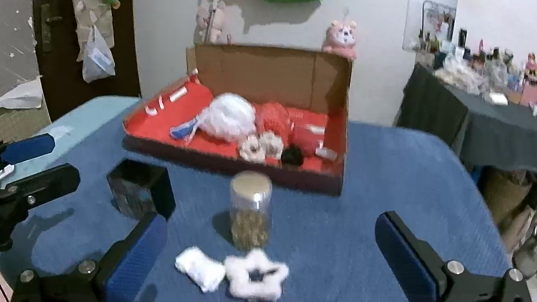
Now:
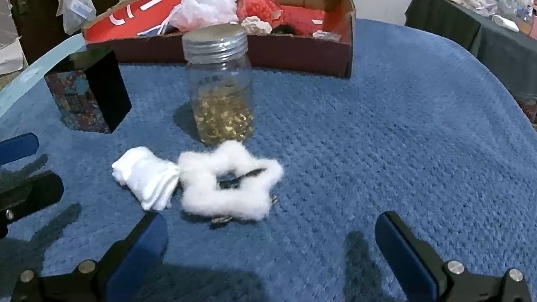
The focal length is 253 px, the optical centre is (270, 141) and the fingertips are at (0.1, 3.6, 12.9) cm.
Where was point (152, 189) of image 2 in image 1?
[209, 280]
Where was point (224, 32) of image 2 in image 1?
[258, 185]
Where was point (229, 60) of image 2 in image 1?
[260, 205]
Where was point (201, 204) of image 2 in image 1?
[242, 292]
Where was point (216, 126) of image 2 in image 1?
[246, 238]
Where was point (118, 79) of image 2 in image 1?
[169, 190]
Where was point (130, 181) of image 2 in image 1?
[190, 272]
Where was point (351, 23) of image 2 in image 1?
[345, 150]
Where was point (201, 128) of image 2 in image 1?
[235, 239]
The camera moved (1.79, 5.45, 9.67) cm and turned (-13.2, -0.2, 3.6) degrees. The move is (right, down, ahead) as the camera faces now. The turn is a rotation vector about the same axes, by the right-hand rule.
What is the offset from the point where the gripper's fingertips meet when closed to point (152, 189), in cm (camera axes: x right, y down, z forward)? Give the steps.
In image 1: (209, 280)
Lens distortion: significant, but it mostly cancels in the depth
Corrected for the turn = (209, 280) rotated by (13.2, 0.2, -3.6) degrees = (222, 215)
Disparity in x = 222 − 152 = 70 px
Pixels from centre = 222 − 270 = -48 px
Depth = (focal length × move right − pixels from centre × move ahead) ÷ disparity = (253 × 1.79 − (-48) × 9.67) ÷ 70 = (452.87 − (-464.16)) ÷ 70 = 917.03 ÷ 70 = 13.1 cm
Right of the camera ≈ -6.7 cm
Down from the camera ≈ 2.8 cm
From the fingertips = (right, down, depth) − fingertips = (-6.7, 2.8, 13.1) − (0.1, 3.6, 12.9) = (-6.8, -0.8, 0.2) cm
Is that point where the fingertips would close? no
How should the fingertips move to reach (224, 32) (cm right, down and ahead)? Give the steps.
In image 1: (258, 185)
Lens distortion: too large to triangulate
Estimated depth ≈ 14.1 cm
Right of the camera ≈ -2.7 cm
Down from the camera ≈ -6.6 cm
From the fingertips = (right, down, depth) − fingertips = (-2.7, -6.6, 14.1) − (0.1, 3.6, 12.9) = (-2.8, -10.2, 1.2) cm
Is that point where the fingertips would close? no
